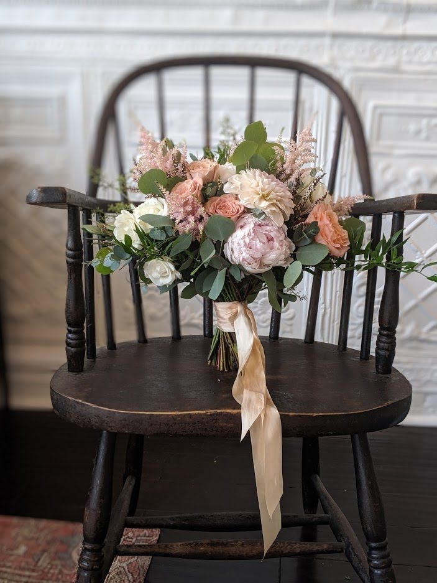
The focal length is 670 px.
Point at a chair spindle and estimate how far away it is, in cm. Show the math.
Position in the image: (74, 294)
Endpoints: (71, 206), (75, 371)
Size in the image = sqrt((75 - 71)**2 + (371 - 206)**2) = 165 px
Physical size ~ 25.4 cm
Distance from the camera = focal length * physical size / size in the image = 670 * 25.4 / 165 = 103.1 cm
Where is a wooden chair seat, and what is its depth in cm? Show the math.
Position in the image: (207, 396)
Endpoints: (51, 386), (409, 391)
Size in the image = sqrt((409 - 51)**2 + (391 - 386)**2) = 358 px
Physical size ~ 52.9 cm
Distance from the camera = focal length * physical size / size in the image = 670 * 52.9 / 358 = 99.0 cm
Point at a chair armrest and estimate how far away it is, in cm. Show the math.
Position in the image: (65, 199)
Endpoints: (27, 195), (115, 202)
Size in the image = sqrt((115 - 27)**2 + (202 - 195)**2) = 88 px
Physical size ~ 12.7 cm
Distance from the camera = focal length * physical size / size in the image = 670 * 12.7 / 88 = 96.7 cm
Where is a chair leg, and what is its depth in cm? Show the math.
Position in the image: (97, 512)
Endpoints: (87, 582), (108, 432)
Size in the image = sqrt((108 - 87)**2 + (582 - 432)**2) = 151 px
Physical size ~ 22.6 cm
Distance from the camera = focal length * physical size / size in the image = 670 * 22.6 / 151 = 100.3 cm
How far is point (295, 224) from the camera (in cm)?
102.4
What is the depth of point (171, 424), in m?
0.91
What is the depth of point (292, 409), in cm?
92.8
